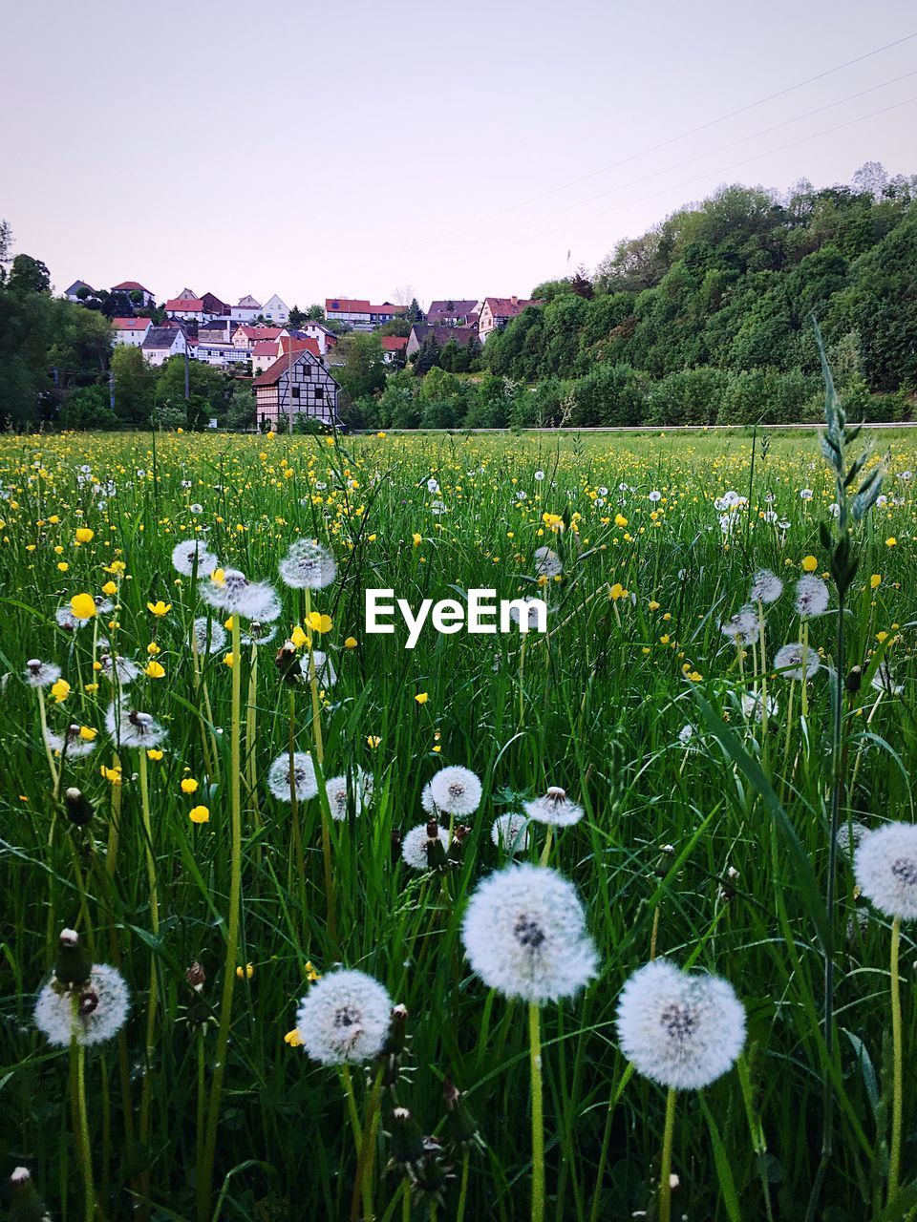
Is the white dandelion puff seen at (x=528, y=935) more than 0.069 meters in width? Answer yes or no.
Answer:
no
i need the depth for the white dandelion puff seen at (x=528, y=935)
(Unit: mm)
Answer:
356 millimeters
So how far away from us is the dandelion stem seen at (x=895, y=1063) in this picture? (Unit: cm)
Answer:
39.5 centimeters
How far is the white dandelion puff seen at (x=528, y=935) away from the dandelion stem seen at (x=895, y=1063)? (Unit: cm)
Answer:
16.1 centimeters
